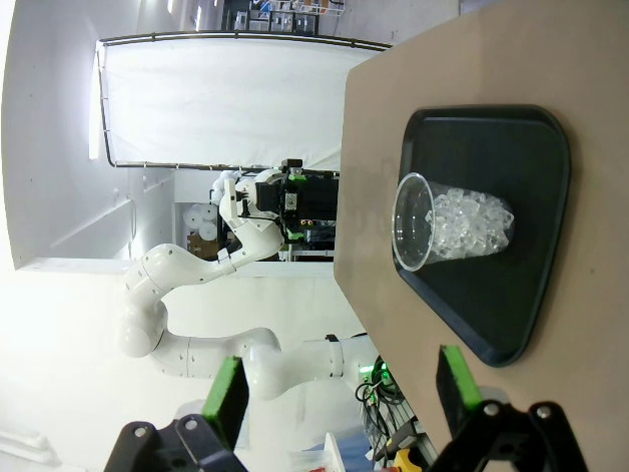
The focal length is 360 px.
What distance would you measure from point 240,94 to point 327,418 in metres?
2.20

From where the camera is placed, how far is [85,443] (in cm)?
186.3

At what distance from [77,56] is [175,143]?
1.45 m

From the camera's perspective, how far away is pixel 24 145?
1.86 metres

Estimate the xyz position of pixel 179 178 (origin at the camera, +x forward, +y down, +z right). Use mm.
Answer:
(5472, -930, -2164)

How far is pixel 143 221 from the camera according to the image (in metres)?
4.35

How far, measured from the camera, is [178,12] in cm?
476.1

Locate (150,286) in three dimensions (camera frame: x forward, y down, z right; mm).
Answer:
(759, 112, -374)

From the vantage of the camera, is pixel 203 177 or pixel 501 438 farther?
pixel 203 177

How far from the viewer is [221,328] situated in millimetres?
1855

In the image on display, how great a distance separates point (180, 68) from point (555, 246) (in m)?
2.41

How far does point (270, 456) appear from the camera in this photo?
7.181 ft

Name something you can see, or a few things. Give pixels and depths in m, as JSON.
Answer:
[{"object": "cup", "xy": [449, 222], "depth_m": 0.309}]

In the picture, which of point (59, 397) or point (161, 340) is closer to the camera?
point (161, 340)

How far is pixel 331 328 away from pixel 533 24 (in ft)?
6.02

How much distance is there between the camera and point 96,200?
9.982 ft

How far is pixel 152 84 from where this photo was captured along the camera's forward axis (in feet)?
6.89

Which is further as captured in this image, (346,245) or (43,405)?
(43,405)
